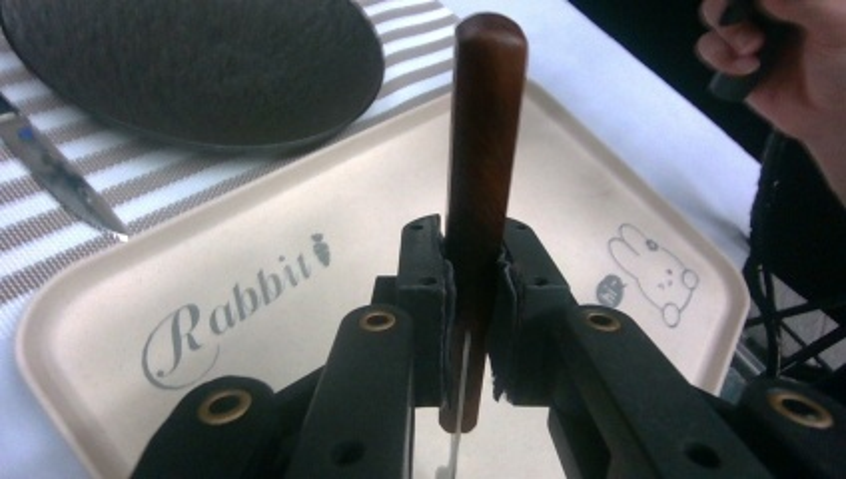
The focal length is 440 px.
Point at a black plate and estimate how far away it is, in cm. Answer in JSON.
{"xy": [200, 68], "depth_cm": 25.9}
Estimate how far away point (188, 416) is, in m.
0.055
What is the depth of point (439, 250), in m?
0.094
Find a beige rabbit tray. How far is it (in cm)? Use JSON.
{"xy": [300, 248], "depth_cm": 22.8}
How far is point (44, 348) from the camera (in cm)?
16.4
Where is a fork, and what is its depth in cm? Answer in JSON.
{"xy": [485, 140], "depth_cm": 7.7}
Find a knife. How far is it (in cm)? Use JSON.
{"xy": [60, 180], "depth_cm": 20.3}
